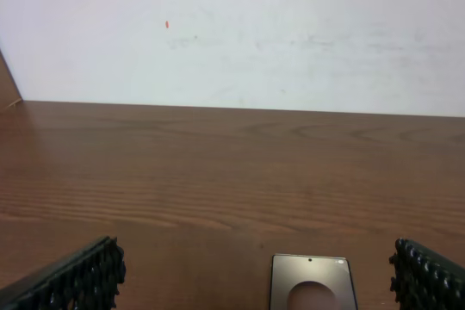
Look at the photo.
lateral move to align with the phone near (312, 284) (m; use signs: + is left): -0.046
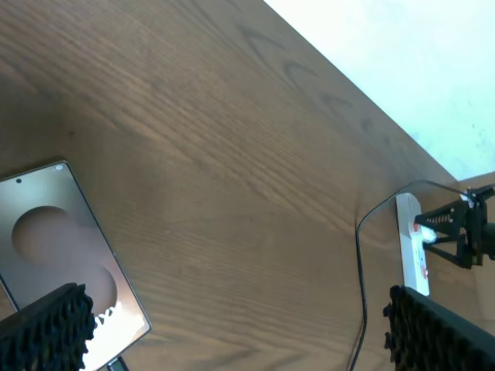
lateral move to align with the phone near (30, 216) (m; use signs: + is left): +0.163
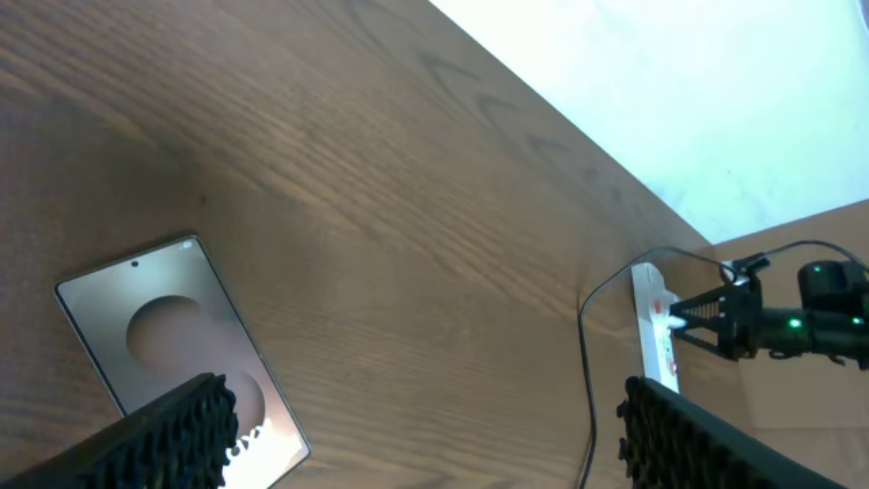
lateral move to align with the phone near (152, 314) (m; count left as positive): +0.166
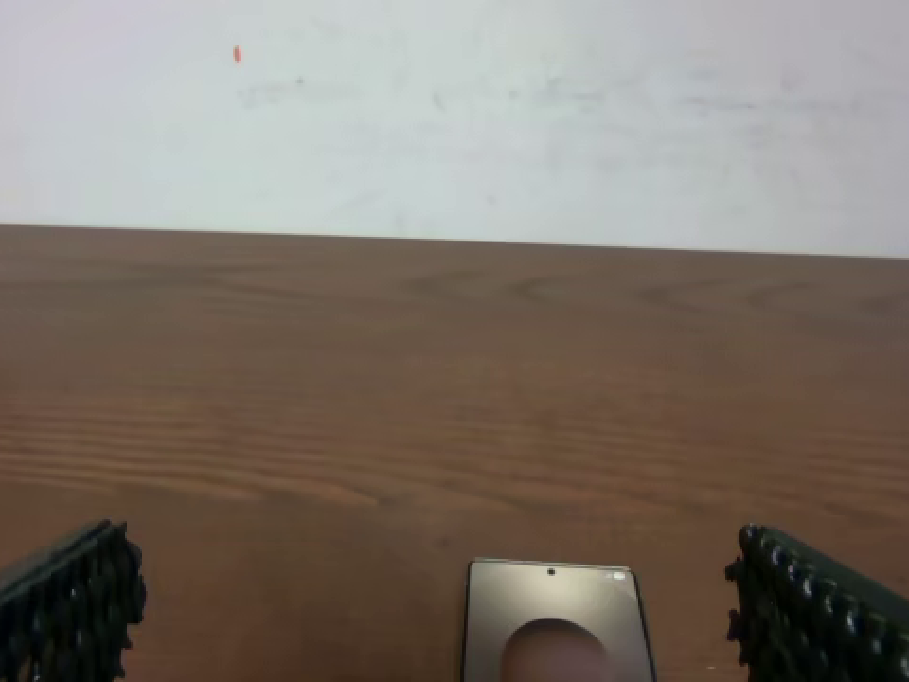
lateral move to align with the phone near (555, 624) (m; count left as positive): -0.046
